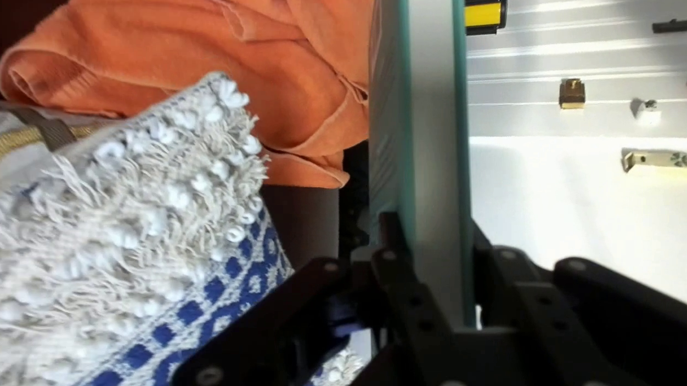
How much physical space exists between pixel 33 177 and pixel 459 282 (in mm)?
249

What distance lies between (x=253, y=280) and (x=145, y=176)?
0.124 m

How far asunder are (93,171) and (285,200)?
0.935 ft

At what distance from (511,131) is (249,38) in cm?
90.7

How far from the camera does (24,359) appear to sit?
236mm

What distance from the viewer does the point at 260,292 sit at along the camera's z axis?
0.346 meters

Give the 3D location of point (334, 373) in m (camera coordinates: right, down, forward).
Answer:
(-0.011, 0.225, 0.500)

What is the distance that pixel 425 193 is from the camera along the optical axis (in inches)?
5.43

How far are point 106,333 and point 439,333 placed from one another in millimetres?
253

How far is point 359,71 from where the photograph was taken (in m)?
0.501

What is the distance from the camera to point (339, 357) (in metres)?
0.509

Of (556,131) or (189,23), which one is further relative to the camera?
(556,131)

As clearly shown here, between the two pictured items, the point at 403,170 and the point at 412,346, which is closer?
the point at 412,346

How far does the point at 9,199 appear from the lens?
0.232m

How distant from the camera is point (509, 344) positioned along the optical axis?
9.1cm

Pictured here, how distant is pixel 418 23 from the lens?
143 mm

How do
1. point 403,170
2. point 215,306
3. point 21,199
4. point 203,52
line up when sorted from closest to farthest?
point 403,170 < point 21,199 < point 215,306 < point 203,52

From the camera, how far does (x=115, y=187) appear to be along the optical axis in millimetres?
254

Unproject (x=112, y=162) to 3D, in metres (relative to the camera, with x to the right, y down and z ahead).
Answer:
(-0.146, -0.020, 0.256)

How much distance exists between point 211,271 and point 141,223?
2.61 inches

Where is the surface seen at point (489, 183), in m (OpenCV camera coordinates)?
(0.376, -0.023, 1.036)

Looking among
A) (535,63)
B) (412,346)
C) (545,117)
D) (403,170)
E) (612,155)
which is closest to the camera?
(412,346)
